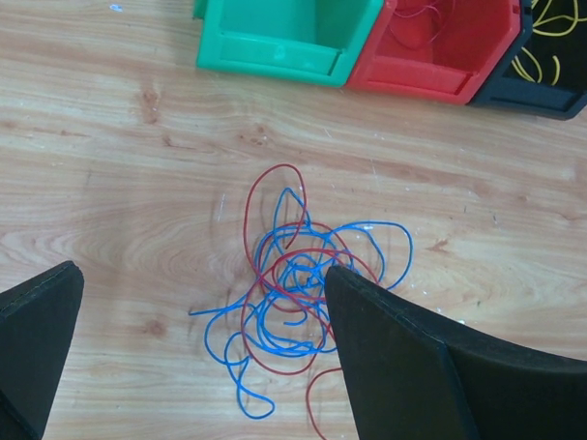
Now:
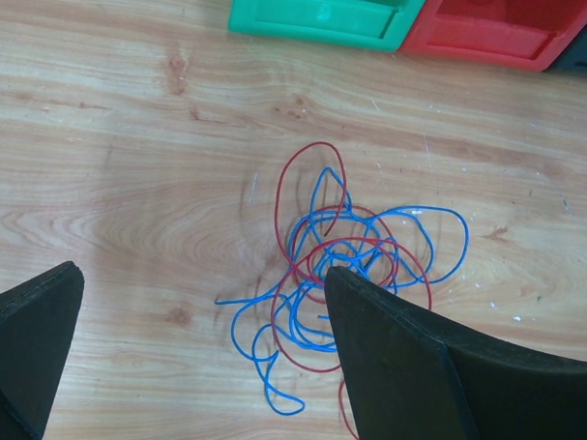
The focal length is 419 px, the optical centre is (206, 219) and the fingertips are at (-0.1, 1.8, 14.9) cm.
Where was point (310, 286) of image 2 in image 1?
[275, 296]
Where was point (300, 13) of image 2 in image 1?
[259, 53]
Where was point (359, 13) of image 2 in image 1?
[309, 53]
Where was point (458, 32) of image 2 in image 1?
[393, 70]
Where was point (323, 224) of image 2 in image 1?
[285, 239]
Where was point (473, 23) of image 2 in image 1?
[405, 63]
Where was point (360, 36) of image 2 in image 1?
[311, 73]
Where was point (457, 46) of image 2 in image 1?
[393, 83]
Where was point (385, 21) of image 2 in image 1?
[332, 61]
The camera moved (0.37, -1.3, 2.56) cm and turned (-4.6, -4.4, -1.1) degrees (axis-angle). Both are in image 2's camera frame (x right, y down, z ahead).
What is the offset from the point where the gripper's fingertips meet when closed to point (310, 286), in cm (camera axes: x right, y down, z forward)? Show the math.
In image 1: (275, 296)
Lens distortion: small
Corrected for the turn = (275, 296) rotated by (4.6, 4.4, 1.1) degrees = (306, 264)
Shift in y = 264 - 286 = -22 px
Pixels from centre = 264 - 219 = 45 px
Depth = (focal length × move down - pixels from centre × move ahead) / shift = (419 × (-1.3) - 45 × 2.56) / (-22) = (-544.7 - 115.2) / (-22) = -659.9 / (-22) = 30.0 cm
Right of the camera = (x - centre x) × depth / focal length = (310 - 206) × 30.0 / 419 = 7.4 cm
Down from the camera = (y - centre y) × depth / focal length = (286 - 219) × 30.0 / 419 = 4.8 cm
Offset = (right, down, depth) - fingertips = (7.4, 4.8, 30.0) - (-0.1, 1.8, 14.9) = (7.5, 3.0, 15.1) cm
Would closing now pinch that exact spot? no
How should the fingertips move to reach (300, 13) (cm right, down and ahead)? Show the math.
In image 1: (259, 53)
Lens distortion: small
Corrected for the turn = (259, 53) rotated by (4.6, 4.4, 1.1) degrees = (298, 12)
Shift in x = 298 - 300 = -2 px, too small to triangulate
Depth ≈ 26.5 cm
Right of the camera ≈ 6.0 cm
Down from the camera ≈ -13.2 cm
Offset = (right, down, depth) - fingertips = (6.0, -13.2, 26.5) - (-0.1, 1.8, 14.9) = (6.1, -15.0, 11.6) cm
Would closing now pinch that exact spot? no
